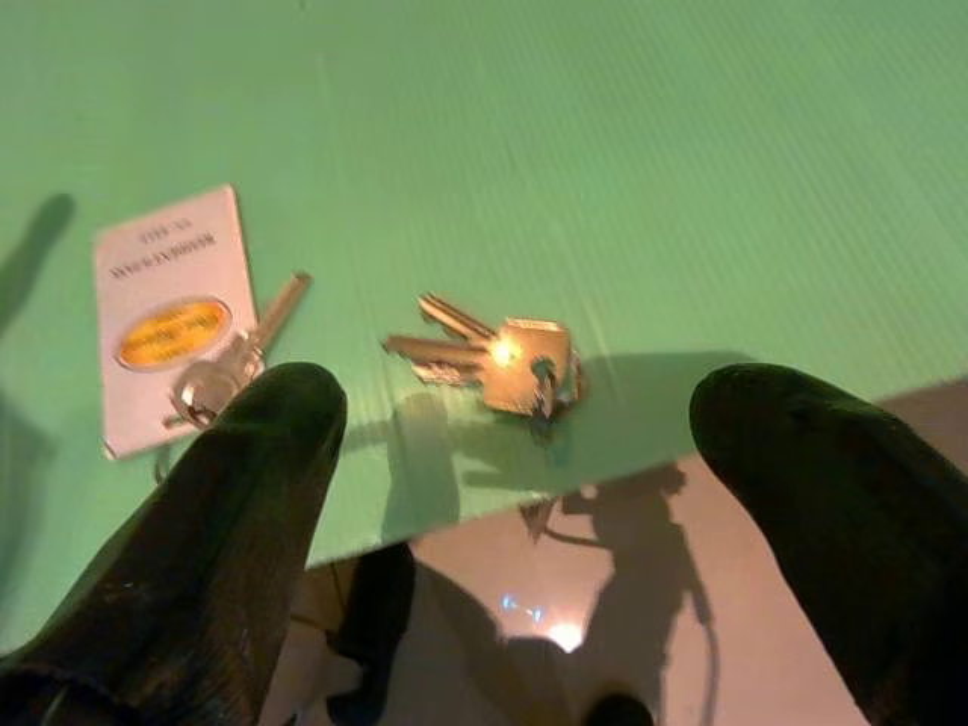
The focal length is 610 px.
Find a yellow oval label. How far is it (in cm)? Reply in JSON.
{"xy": [171, 319], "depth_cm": 19.3}
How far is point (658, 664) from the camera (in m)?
0.594
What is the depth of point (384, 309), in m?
0.185
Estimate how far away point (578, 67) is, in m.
0.199
